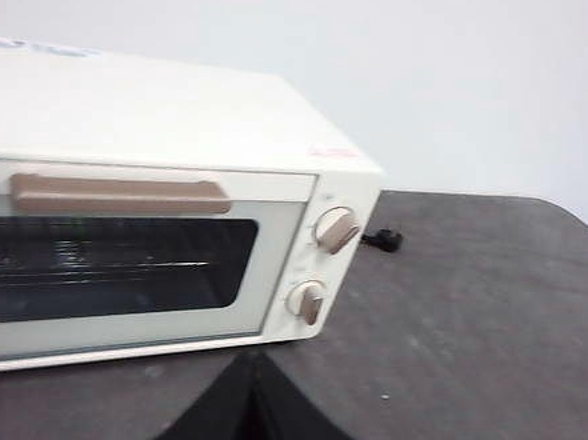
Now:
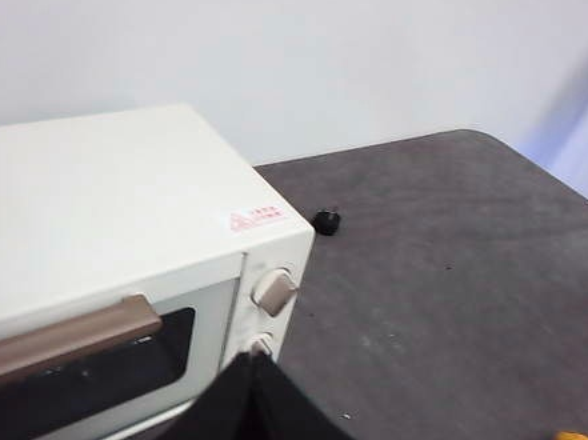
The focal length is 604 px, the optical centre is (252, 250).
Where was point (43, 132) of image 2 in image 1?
[151, 65]
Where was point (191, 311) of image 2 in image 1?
[255, 226]
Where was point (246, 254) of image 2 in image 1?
[318, 176]
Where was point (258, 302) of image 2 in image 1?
[319, 238]
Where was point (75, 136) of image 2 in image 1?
[178, 73]
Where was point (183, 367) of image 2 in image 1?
[235, 292]
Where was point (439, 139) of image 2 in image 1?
[509, 200]
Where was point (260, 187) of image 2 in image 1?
[338, 135]
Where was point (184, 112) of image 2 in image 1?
[276, 80]
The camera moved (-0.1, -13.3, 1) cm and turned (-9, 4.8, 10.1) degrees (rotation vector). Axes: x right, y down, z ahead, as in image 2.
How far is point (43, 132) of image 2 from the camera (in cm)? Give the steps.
Match in image 1: (151, 65)
Lens distortion: small
Corrected for the turn = (151, 65) rotated by (9, -4.8, -10.1) degrees = (48, -22)
Shift in y = -22 − 132 = -154 px
Pixels from centre = -22 − 250 = -272 px
Depth = (focal length × move down − pixels from centre × move ahead) ÷ shift = (604 × (-13.3) − (-272) × 1) ÷ (-154) = (-8033.2 − (-272)) ÷ (-154) = -7761.2 ÷ (-154) = 50.4 cm
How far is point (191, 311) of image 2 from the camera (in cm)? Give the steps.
Match in image 1: (255, 226)
Lens distortion: small
Corrected for the turn = (255, 226) rotated by (9, -4.8, -10.1) degrees = (191, 134)
Shift in y = 134 − 311 = -177 px
Pixels from centre = 134 − 250 = -116 px
Depth = (focal length × move down − pixels from centre × move ahead) ÷ shift = (604 × (-13.3) − (-116) × 1) ÷ (-177) = (-8033.2 − (-116)) ÷ (-177) = -7917.2 ÷ (-177) = 44.7 cm
